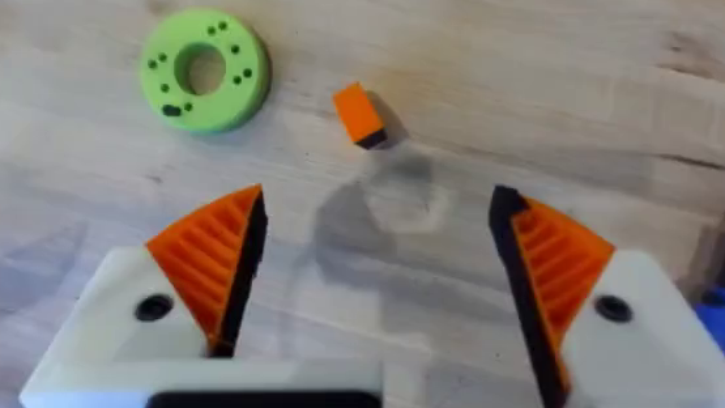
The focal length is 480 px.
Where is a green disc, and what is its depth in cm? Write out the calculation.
Pixel: (197, 30)
Opposite edges: (140, 70), (269, 70)
Size in the image = 269 − 140 = 129 px
Real size ≈ 9.1 cm
Depth = focal length × real size / size in the image = 480 × 9.1 / 129 = 33.9 cm
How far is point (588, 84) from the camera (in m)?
0.34
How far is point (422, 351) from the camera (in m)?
0.35
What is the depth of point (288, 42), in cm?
35.1
